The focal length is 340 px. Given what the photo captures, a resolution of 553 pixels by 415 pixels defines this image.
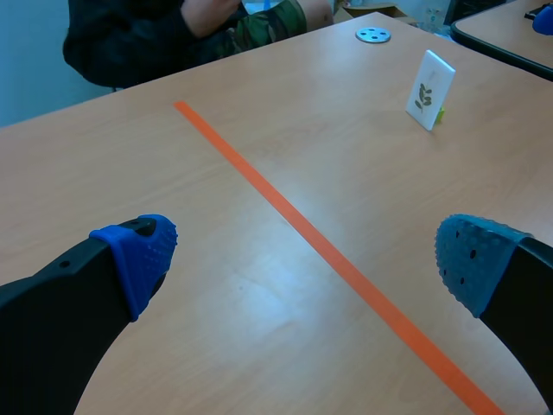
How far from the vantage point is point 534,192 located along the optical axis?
42.9 centimetres

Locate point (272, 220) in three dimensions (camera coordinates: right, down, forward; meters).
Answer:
(-0.008, 0.007, 0.395)

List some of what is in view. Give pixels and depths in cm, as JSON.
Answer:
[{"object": "disc", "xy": [371, 35], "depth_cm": 72.8}, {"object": "card", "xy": [429, 89], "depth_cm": 49.7}, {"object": "tape", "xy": [291, 213], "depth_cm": 40.1}]

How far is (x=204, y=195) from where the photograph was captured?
1.362 ft

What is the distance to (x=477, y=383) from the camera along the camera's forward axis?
0.936ft

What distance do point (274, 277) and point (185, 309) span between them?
92mm

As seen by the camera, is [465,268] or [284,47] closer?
[465,268]

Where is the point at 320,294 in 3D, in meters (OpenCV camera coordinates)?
(0.041, 0.080, 0.337)

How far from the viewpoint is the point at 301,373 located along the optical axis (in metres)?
0.292

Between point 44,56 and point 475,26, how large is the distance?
1076 mm

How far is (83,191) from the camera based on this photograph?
0.419m

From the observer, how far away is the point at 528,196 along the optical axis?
0.423 m

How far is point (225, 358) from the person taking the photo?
29.9cm

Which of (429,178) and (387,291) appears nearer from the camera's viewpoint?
(387,291)

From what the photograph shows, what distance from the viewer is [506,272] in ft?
0.273

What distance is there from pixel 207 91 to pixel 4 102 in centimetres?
71.0

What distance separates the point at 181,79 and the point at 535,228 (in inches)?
22.13

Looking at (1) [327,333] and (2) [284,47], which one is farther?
(2) [284,47]
